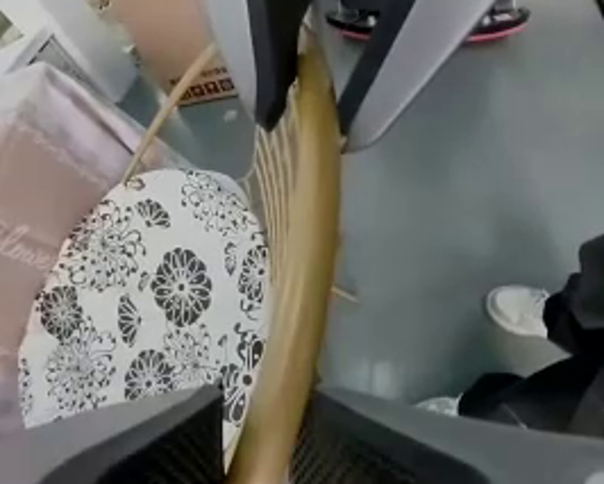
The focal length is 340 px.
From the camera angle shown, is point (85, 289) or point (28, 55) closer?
point (85, 289)

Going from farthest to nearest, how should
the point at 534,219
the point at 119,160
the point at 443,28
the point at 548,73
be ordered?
the point at 548,73, the point at 534,219, the point at 119,160, the point at 443,28

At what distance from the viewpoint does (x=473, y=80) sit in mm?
1010

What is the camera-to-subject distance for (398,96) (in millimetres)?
105

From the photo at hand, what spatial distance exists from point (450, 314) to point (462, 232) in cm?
20.7

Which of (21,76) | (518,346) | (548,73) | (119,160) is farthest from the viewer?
(548,73)

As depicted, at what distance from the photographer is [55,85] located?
1.375 ft

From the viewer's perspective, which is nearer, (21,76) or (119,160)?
(21,76)

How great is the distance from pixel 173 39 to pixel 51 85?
78.4 centimetres

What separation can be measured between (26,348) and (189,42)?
107.7 centimetres

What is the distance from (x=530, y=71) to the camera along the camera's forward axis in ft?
3.20

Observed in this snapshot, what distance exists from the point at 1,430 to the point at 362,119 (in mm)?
627

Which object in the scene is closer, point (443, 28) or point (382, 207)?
point (443, 28)

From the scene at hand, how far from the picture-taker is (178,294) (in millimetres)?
386

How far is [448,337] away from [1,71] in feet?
5.68

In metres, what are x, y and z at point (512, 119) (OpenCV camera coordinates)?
(0.633, -0.353, 0.922)

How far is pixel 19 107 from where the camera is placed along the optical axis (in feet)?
1.22

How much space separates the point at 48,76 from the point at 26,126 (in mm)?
92

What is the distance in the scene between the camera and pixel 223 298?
35.1cm

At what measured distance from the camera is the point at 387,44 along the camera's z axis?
0.10 meters

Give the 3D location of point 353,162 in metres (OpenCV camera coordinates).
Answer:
(0.150, -0.229, 0.978)

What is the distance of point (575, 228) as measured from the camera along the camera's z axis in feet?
2.48

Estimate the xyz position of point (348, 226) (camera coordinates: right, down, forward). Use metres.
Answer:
(0.122, -0.041, 0.898)
